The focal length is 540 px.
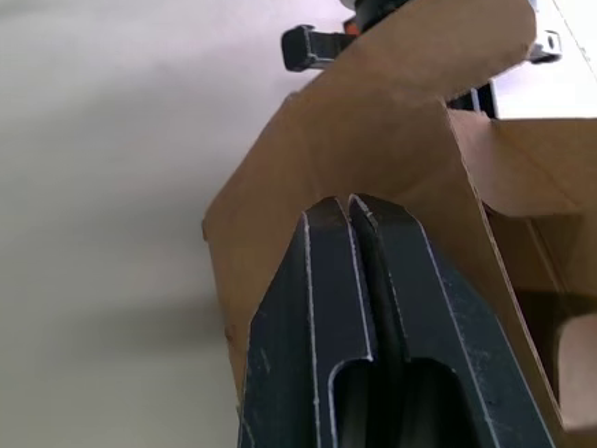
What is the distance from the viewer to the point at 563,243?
0.116 metres

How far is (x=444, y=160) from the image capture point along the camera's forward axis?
97mm

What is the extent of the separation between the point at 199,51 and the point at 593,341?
152 mm

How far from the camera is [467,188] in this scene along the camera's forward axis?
0.300 feet

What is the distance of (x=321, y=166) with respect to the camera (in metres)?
0.117

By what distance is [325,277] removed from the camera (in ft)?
0.228

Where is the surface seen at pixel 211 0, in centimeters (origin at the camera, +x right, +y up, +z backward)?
(-3.3, 8.6, -20.0)

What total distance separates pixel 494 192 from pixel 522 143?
0.015 meters

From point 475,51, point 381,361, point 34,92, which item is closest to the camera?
point 381,361

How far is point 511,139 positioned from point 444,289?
0.219 feet

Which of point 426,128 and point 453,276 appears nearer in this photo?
point 453,276

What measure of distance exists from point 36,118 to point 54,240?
0.040 meters

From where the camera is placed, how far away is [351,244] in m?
0.078

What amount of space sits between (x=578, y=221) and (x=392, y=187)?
0.139 ft

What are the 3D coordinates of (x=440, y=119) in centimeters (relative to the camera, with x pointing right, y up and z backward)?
(2.6, 1.9, -9.9)

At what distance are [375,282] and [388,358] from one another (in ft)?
0.036

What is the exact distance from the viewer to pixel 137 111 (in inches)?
6.74

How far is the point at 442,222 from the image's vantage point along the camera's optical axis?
0.094 metres

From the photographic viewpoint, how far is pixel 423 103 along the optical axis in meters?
0.101

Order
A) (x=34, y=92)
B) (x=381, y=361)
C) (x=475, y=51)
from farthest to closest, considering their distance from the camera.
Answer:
(x=34, y=92) → (x=475, y=51) → (x=381, y=361)

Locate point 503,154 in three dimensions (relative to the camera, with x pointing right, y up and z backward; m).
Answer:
(0.046, 0.016, -0.120)

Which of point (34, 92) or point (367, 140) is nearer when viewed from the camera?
point (367, 140)

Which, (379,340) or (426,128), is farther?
(426,128)
